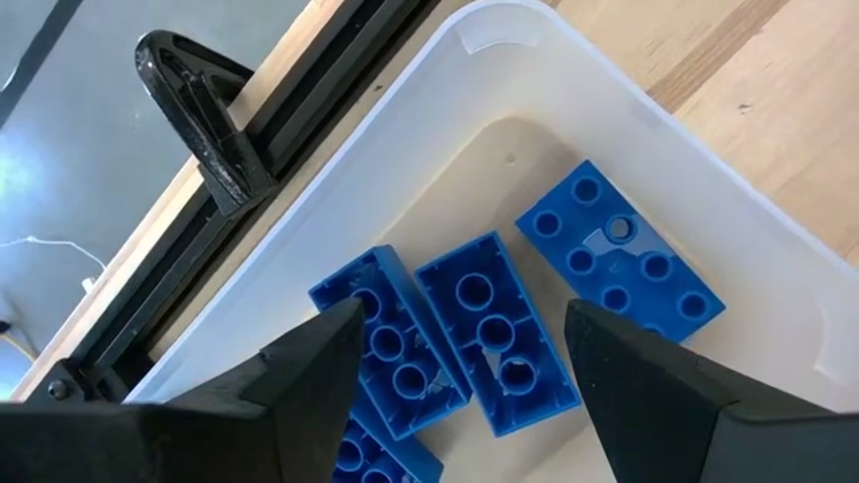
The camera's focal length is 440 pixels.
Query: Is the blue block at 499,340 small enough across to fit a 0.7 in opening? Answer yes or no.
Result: no
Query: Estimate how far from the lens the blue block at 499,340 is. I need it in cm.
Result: Close to 14.8 cm.
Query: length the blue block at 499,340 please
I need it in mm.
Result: I make the blue block at 499,340 about 63 mm.
